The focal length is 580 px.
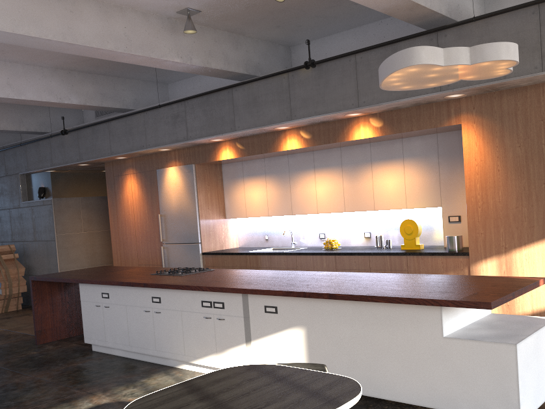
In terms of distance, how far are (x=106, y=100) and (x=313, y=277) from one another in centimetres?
546

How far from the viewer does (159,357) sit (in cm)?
659

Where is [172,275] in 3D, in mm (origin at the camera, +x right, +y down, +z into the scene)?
(-1191, 847, 6938)

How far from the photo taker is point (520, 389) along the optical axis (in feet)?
12.2

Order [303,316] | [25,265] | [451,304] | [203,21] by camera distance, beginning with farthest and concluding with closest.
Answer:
[25,265] > [203,21] > [303,316] > [451,304]

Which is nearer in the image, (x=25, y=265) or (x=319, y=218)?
(x=319, y=218)

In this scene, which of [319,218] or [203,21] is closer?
[203,21]

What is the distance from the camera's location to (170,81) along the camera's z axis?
10.2 metres

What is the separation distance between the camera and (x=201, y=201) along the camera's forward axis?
363 inches

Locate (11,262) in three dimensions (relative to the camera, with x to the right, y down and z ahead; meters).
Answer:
(-5.19, 1.16, 11.86)

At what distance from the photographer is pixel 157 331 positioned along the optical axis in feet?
21.3

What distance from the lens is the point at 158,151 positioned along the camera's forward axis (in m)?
9.54

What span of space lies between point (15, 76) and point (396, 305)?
22.0 ft

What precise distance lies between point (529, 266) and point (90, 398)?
14.8 ft

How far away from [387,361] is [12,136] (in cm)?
1237

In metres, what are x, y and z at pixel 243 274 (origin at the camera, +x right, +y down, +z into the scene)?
(-0.32, 0.78, 6.49)

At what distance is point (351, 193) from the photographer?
7816 mm

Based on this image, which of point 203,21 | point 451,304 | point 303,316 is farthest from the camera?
point 203,21

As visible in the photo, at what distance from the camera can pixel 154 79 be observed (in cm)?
1001

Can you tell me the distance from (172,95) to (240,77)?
2754 mm

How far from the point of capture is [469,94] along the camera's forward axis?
5939 mm

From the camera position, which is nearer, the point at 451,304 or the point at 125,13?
the point at 451,304

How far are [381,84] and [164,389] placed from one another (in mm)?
3245
